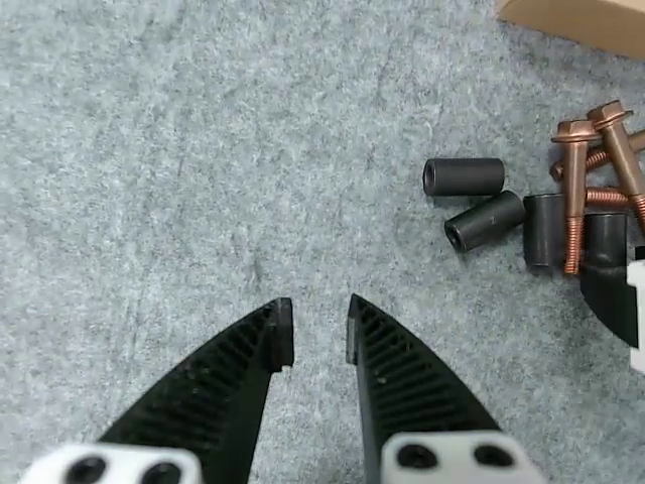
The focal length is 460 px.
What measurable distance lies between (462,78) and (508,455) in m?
0.189

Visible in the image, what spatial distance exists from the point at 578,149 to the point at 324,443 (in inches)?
7.17

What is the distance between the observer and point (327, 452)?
228 mm

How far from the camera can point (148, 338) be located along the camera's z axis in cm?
21.9

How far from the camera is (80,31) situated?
21.0 cm

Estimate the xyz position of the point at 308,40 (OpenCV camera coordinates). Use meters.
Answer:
(0.000, -0.093, 0.217)

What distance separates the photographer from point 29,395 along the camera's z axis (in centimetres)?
21.7

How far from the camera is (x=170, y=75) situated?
21.3cm

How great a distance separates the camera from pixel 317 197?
22.1 centimetres

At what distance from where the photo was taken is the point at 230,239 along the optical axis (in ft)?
0.717

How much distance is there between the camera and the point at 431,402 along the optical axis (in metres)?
0.091

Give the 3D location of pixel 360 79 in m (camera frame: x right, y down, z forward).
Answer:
(0.024, -0.075, 0.219)

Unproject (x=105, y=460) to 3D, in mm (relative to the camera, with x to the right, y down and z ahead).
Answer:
(-32, 35, 72)

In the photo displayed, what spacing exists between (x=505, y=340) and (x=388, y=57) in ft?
0.493

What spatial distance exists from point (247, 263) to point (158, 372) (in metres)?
0.067

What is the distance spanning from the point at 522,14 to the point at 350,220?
12.6 centimetres

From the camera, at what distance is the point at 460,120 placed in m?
0.223

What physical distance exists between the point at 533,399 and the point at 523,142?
0.422 feet
